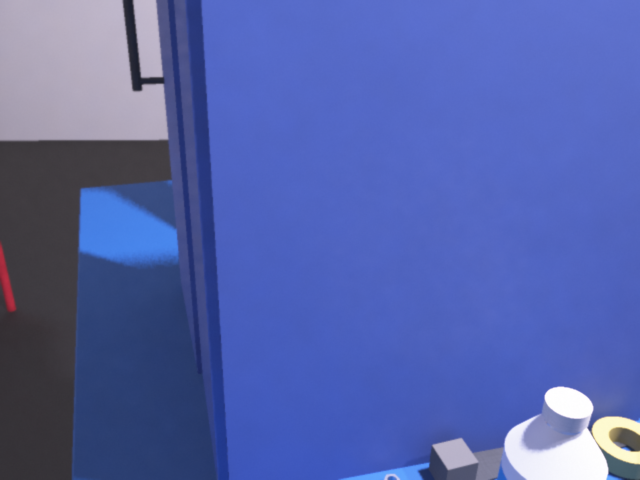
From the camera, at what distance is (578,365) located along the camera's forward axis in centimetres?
57.0

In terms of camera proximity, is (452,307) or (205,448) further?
(205,448)

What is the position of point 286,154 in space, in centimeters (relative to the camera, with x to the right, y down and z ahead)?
(-2.2, -5.6, 40.9)

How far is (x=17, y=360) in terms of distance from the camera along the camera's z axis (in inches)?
78.64

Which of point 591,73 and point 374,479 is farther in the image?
point 374,479

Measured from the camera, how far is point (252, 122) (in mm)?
394

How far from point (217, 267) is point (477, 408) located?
282mm

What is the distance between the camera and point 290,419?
1.680 feet

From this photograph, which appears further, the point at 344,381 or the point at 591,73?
the point at 344,381

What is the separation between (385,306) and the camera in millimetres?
485

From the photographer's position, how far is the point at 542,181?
1.540 ft

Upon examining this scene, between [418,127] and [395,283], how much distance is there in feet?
0.401

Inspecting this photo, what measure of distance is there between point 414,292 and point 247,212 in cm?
15.1

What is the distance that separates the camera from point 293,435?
20.50 inches

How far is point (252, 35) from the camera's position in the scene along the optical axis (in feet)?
1.215

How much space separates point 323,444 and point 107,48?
3.731 metres

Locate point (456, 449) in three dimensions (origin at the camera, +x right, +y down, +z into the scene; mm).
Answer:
(120, 185, 550)
